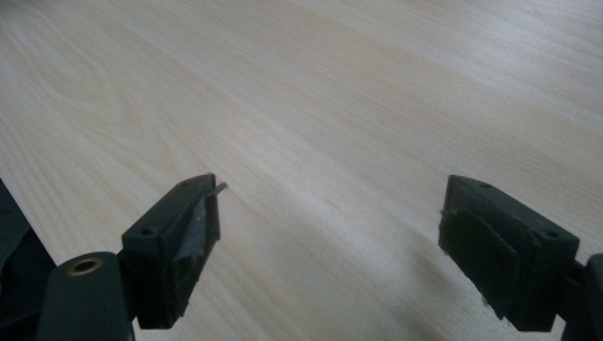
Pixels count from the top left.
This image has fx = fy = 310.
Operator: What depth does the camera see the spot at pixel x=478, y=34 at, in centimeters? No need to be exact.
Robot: The depth is 17 centimeters.
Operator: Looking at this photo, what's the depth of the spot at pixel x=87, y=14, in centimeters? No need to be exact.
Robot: The depth is 23 centimeters.
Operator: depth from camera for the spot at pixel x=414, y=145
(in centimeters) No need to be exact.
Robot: The camera is 14 centimeters from the spot at pixel x=414, y=145.
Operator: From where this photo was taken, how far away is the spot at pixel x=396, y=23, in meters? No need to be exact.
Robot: It's roughly 0.18 meters from the lens.
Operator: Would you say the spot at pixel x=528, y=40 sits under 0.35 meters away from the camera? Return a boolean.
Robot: True
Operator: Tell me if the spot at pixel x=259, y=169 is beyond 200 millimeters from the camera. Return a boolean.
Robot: False
